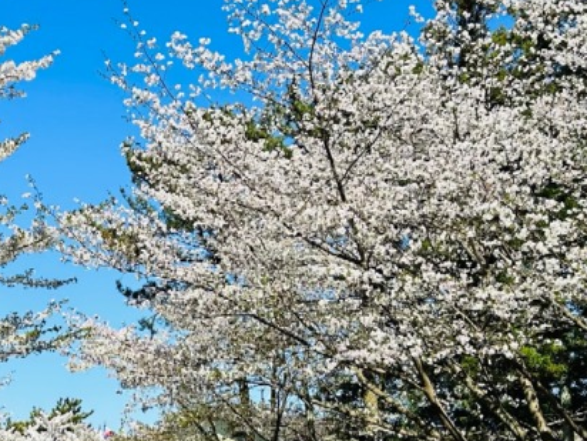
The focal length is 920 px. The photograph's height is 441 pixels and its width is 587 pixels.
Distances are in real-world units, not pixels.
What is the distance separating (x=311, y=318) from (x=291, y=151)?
10.1 feet

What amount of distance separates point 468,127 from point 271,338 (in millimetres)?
4477

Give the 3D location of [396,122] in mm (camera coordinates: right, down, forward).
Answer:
(1382, -1356, 13178)

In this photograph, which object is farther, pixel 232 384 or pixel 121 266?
pixel 232 384

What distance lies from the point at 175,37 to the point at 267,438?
1282 cm

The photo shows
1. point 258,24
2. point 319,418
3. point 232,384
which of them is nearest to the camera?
point 258,24

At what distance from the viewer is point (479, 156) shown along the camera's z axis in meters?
12.4

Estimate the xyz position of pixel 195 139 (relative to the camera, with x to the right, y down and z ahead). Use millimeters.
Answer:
(-1434, -1191, 13419)

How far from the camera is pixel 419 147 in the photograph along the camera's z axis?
13.2m

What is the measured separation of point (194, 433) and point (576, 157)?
1442cm

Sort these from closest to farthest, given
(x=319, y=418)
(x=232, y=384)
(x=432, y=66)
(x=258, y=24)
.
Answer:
(x=258, y=24)
(x=432, y=66)
(x=232, y=384)
(x=319, y=418)

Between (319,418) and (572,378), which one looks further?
(319,418)

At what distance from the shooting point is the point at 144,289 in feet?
67.9

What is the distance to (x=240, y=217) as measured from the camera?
13175 mm

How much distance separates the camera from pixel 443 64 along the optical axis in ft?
47.0

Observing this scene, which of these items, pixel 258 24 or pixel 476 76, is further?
pixel 476 76

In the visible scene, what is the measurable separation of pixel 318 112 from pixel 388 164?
1306 mm

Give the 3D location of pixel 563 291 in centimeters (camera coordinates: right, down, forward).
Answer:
(322, 88, 1191)

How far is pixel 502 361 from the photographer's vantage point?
14749mm

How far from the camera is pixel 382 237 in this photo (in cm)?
1199

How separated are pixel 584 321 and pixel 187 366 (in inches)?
328

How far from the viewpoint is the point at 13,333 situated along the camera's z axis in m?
8.74

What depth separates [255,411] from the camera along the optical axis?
23.1 metres
